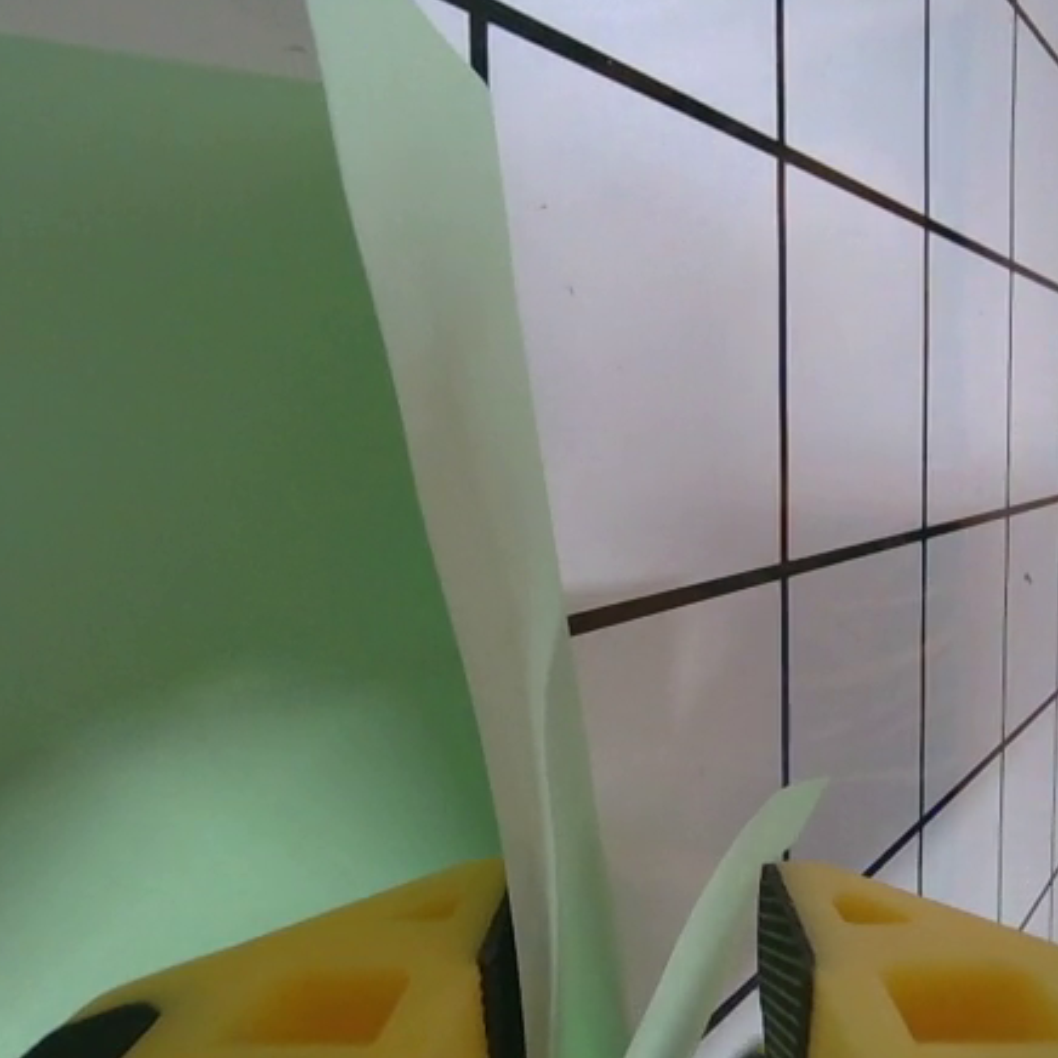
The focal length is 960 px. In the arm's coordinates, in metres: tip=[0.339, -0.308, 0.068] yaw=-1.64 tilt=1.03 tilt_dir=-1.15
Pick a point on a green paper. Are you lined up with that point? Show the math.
Green paper: pixel (168, 704)
Spot straight below the gripper: (286, 802)
Offset right in the picture ≈ -0.016 m
Offset up in the picture ≈ 0.016 m
Picture right, in the arm's axes = (cos(yaw), sin(yaw)) = (cos(-1.64), sin(-1.64)) = (-0.069, -0.998)
Picture up, in the arm's axes = (-sin(yaw), cos(yaw)) = (0.998, -0.069)
Move = offset right × picture right + offset up × picture up = -0.016 × (-0.069, -0.998) + 0.016 × (0.998, -0.069) = (0.017, 0.015) m
New position = tip + move = (0.339, -0.308) + (0.017, 0.015) = (0.356, -0.293) m
Distance to move = √(0.017² + 0.015²) = 0.023 m
Lined up (within 0.02 m)? 0.023 ≥ 0.02, so no
